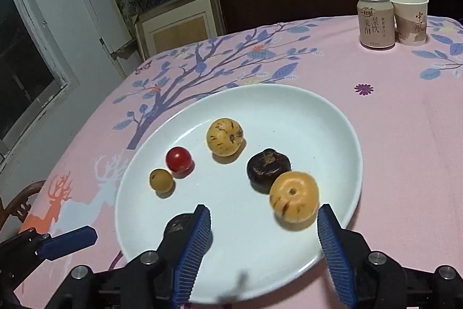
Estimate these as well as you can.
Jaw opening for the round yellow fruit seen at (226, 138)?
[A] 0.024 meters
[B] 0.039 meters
B
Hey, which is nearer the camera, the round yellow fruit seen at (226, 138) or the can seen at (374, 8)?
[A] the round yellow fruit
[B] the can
A
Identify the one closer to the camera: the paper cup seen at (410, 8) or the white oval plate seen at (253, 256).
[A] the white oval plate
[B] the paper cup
A
